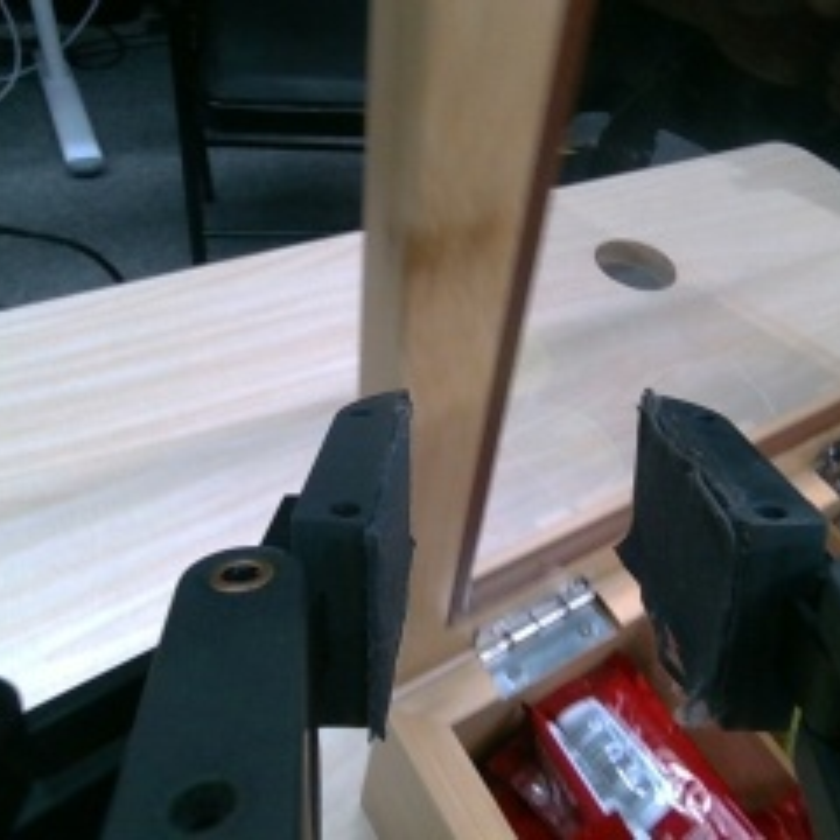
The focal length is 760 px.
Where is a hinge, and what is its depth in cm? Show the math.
Location: (530, 642)
Edge pixels: (529, 608), (560, 666)
Apparent size = √((560 − 529)² + (666 − 608)²) = 66 px
True size ≈ 1.6 cm
Distance = focal length × true size / apparent size = 760 × 1.6 / 66 = 18.4 cm
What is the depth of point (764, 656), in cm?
7.7
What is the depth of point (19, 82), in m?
1.684
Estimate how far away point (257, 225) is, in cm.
147.0
